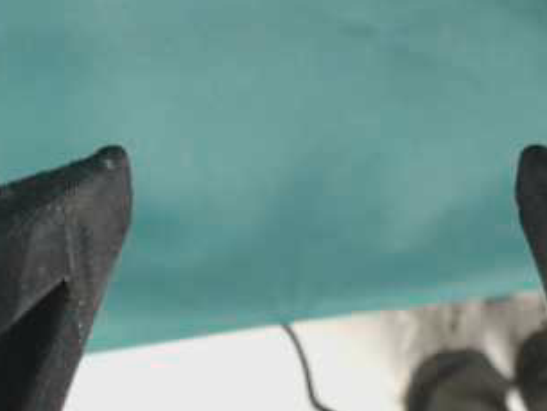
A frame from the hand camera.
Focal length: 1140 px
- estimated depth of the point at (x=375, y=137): 0.467 m
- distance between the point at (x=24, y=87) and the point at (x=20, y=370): 0.320 m
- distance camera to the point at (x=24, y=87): 0.444 m
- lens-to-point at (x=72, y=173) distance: 0.147 m
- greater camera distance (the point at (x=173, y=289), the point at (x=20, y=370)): The point at (x=173, y=289)
